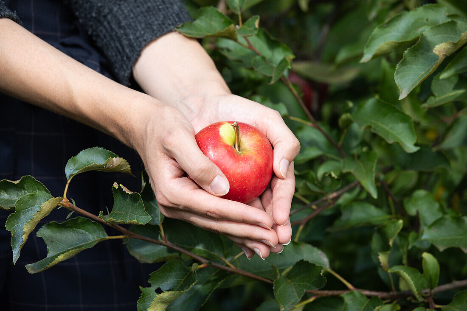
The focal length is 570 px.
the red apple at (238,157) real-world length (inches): 2.9
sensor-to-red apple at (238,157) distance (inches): 19.5
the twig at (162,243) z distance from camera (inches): 19.2
